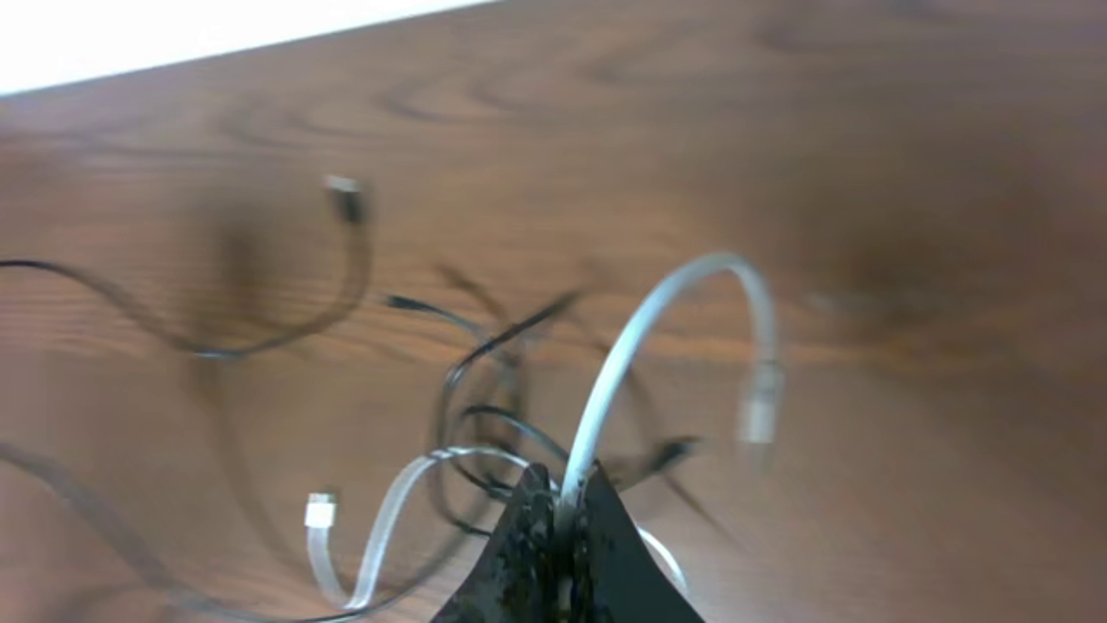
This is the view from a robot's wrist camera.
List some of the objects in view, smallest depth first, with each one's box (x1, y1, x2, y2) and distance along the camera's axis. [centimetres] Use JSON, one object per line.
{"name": "black cable", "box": [446, 405, 702, 500], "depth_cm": 35.8}
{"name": "black cable", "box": [427, 291, 579, 536], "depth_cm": 41.8}
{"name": "black cable", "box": [0, 441, 457, 623], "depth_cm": 47.5}
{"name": "black cable", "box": [0, 178, 372, 360], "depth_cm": 50.2}

